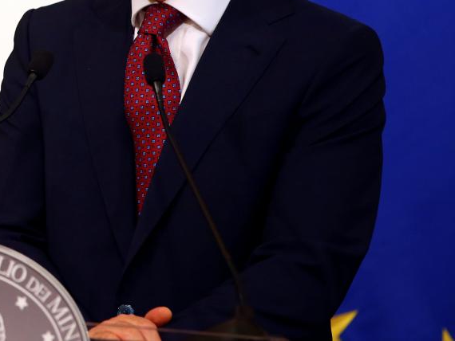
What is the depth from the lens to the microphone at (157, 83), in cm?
505.3
